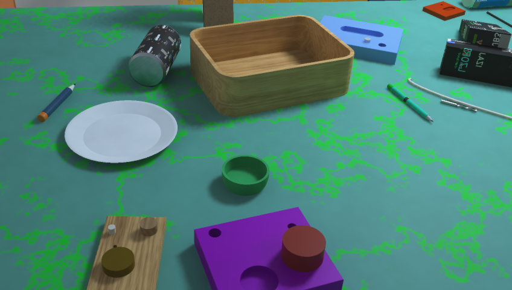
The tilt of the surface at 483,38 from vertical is 18 degrees.
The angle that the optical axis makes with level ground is 36 degrees.
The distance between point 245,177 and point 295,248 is 0.19 m.
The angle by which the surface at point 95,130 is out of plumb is 90 degrees.
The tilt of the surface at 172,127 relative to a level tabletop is 22 degrees.
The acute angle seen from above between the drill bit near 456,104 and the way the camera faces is 65 degrees.
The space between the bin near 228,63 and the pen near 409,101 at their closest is 0.07 m.
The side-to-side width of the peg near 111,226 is 0.01 m.
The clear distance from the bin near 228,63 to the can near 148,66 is 0.03 m.
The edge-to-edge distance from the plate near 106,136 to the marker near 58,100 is 0.04 m.
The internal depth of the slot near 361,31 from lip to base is 0.01 m.
